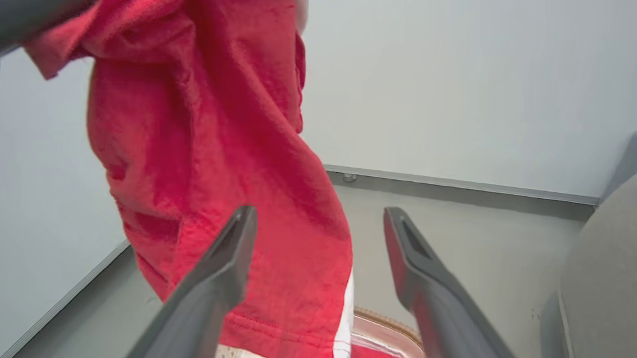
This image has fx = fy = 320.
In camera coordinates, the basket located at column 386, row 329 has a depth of 39.3 cm.
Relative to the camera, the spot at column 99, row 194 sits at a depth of 63.7 cm.
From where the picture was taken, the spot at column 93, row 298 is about 70.8 cm away.
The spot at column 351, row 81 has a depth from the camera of 70.7 cm.
